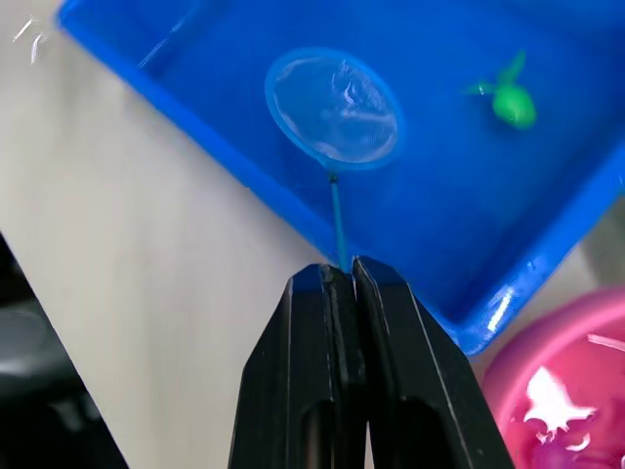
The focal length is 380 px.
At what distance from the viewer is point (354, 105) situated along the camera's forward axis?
0.651 feet

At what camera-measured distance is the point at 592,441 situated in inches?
6.30

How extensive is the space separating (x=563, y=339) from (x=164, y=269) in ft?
0.676

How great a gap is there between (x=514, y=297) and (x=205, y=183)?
17.7 centimetres

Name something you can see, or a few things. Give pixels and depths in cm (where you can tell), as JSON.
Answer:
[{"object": "tiny green toy fish", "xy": [513, 100], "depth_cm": 19.6}, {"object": "small round net", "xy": [336, 107]}]

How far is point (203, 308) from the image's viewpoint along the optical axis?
21.8 centimetres

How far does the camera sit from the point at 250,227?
0.710ft

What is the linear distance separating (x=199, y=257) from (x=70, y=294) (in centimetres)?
9.8

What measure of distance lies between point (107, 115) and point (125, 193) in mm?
63

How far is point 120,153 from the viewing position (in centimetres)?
26.0

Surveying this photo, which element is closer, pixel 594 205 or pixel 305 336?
pixel 305 336

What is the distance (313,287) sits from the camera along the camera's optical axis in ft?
0.243

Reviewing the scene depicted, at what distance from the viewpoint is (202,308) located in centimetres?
21.8

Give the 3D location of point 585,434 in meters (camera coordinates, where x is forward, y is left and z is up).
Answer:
(0.160, -0.116, -0.086)

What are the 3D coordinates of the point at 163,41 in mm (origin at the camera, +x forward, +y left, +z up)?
(269, 106, 135)

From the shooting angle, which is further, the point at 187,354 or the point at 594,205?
the point at 187,354

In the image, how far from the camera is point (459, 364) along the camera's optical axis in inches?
2.40

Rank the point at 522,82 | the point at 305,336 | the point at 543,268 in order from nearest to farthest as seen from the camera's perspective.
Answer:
the point at 305,336
the point at 543,268
the point at 522,82
